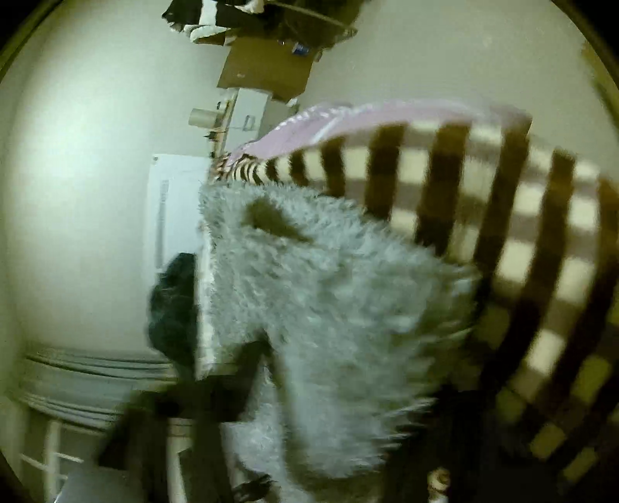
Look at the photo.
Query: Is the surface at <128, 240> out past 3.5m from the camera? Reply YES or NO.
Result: NO
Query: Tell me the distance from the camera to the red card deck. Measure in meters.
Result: no red card deck in view
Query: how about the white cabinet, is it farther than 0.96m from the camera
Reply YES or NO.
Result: YES
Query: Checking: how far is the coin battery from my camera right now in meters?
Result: coin battery not found
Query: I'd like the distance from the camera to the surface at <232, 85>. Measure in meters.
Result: 1.43m
